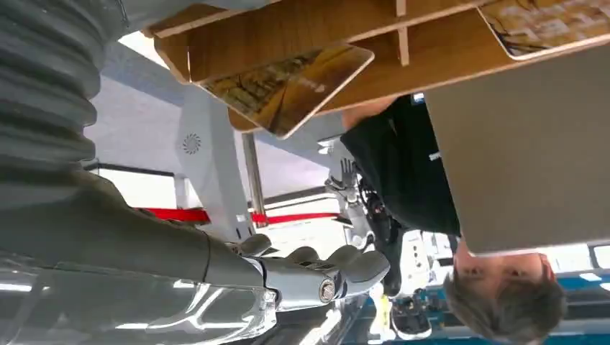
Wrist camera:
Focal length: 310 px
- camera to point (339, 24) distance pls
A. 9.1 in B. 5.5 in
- B
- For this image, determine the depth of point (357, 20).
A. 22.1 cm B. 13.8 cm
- B
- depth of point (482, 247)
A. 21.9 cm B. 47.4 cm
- A
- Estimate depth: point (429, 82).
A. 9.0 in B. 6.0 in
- B
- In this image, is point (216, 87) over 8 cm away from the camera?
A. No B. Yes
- B
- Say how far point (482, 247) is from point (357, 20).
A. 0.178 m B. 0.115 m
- A
